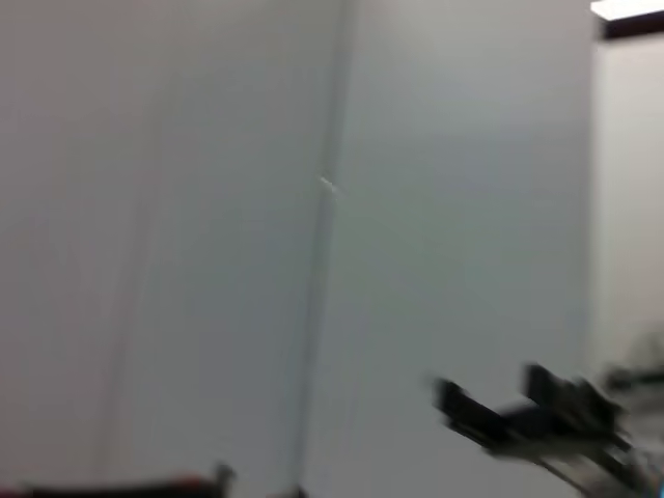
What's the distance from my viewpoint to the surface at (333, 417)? 37.3 in.
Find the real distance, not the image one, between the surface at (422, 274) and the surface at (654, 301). 53.8 in.
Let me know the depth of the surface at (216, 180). 30.7 in.
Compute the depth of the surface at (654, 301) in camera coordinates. 77.8 in.
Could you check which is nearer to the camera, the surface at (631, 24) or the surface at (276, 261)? The surface at (276, 261).
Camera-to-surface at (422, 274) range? 36.7 in.
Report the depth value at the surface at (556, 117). 35.3 in.
